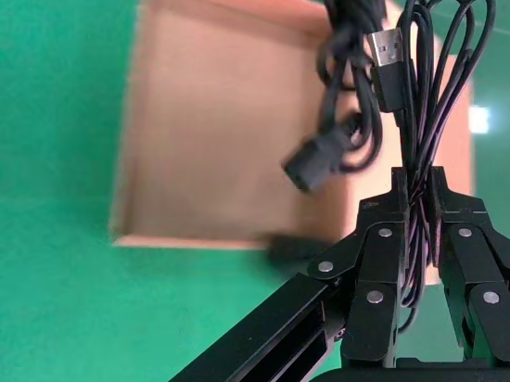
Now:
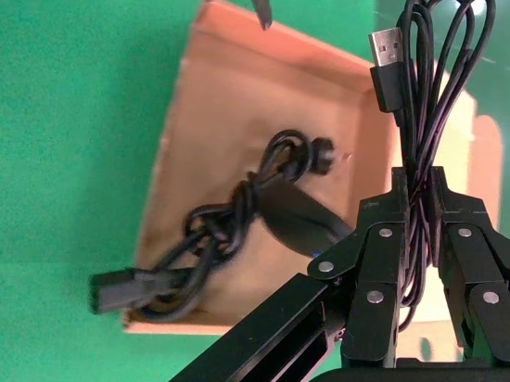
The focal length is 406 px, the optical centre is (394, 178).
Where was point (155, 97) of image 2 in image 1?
[120, 50]
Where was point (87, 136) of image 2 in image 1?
[60, 86]
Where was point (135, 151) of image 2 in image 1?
[106, 99]
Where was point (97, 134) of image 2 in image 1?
[69, 84]
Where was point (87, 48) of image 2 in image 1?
[52, 7]
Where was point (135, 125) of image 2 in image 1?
[104, 75]
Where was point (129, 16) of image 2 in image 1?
out of view
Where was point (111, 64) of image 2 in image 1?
[76, 21]
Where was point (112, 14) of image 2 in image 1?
out of view
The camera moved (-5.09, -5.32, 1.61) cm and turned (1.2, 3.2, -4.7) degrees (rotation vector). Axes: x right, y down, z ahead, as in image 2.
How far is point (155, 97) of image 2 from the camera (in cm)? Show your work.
Same point in image 1: (120, 50)
Lens distortion: small
Without the rotation = (120, 50) rotated by (-1.2, -3.2, 4.7) degrees = (99, 31)
Shift in y = 31 - 97 = -66 px
Pixels from centre = 31 - 178 = -147 px
Depth = (focal length × move down - pixels from centre × move ahead) / shift = (406 × (-5.32) - (-147) × 1.61) / (-66) = (-2159.92 - (-236.67)) / (-66) = -1923.25 / (-66) = 29.1 cm
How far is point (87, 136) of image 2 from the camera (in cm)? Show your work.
Same point in image 1: (60, 86)
Lens distortion: too large to triangulate
Estimated depth ≈ 25.9 cm
